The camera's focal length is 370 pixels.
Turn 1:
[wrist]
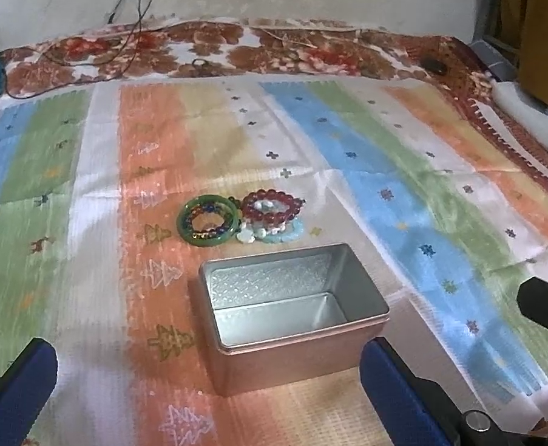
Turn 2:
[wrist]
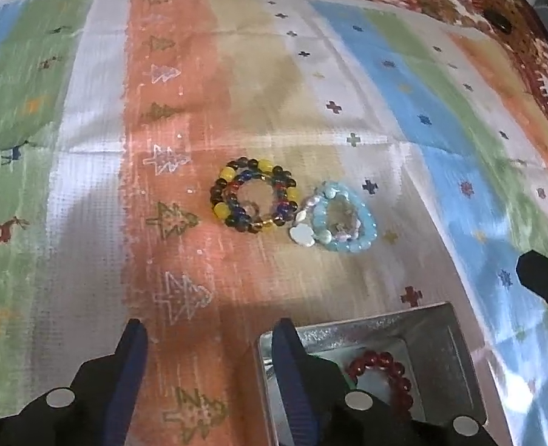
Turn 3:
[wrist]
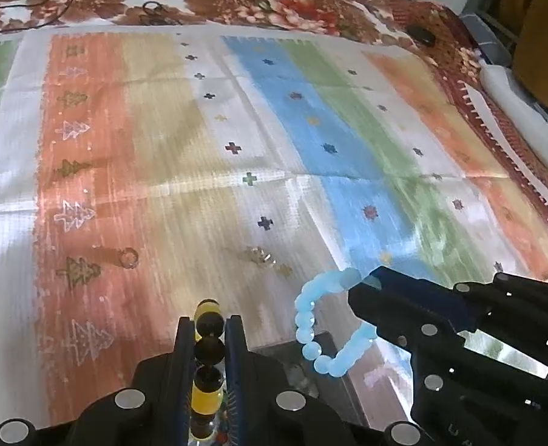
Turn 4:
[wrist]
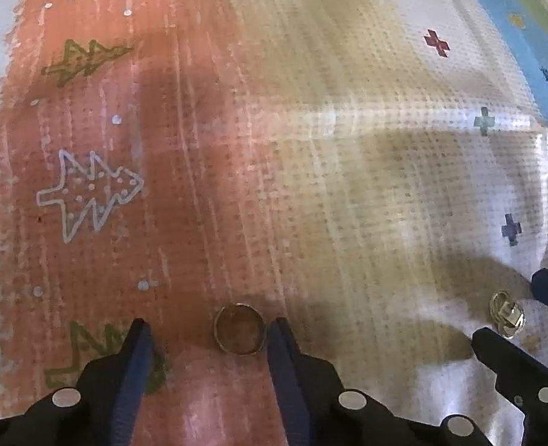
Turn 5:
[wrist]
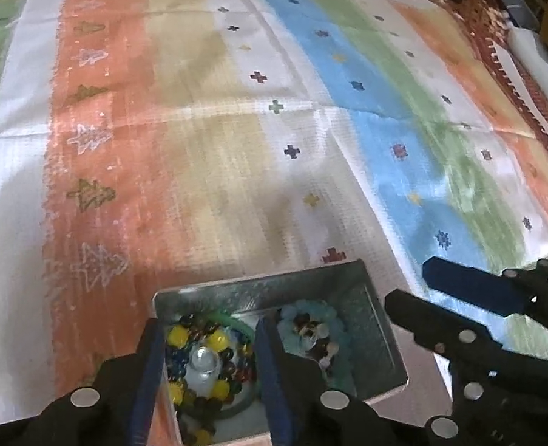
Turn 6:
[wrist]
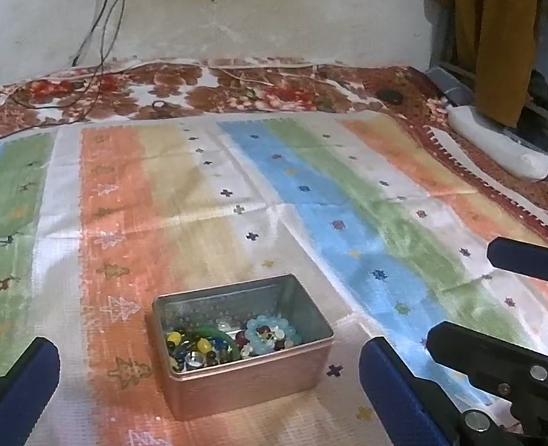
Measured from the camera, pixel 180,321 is 33.8 cm away.
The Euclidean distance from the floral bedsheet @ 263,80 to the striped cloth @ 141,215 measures 71.7 cm.
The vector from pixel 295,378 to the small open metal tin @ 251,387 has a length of 4.2 cm.
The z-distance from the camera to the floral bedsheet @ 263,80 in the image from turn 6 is 107.2 cm.
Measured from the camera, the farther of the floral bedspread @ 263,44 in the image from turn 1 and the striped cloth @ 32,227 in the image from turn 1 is the floral bedspread.
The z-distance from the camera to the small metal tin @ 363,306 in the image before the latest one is 24.2 cm.
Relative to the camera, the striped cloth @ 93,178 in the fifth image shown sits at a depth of 28.8 cm.
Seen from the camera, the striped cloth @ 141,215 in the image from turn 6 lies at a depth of 51.3 cm.
